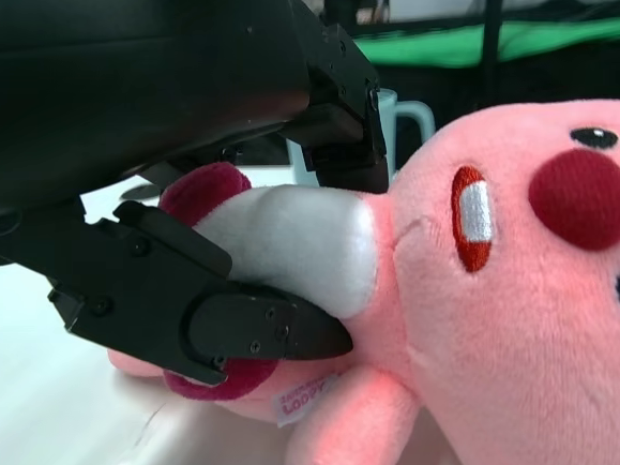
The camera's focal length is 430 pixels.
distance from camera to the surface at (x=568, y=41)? About 65.2 cm.
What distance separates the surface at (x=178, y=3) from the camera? About 6.8 cm.
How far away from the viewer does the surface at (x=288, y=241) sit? About 10.6 cm.
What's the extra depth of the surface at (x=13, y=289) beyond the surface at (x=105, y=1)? About 26.0 cm.
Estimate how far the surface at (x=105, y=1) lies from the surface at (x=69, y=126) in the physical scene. About 1.9 cm.
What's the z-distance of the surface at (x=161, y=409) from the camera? About 20.4 cm.
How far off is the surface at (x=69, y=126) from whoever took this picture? About 5.9 cm.
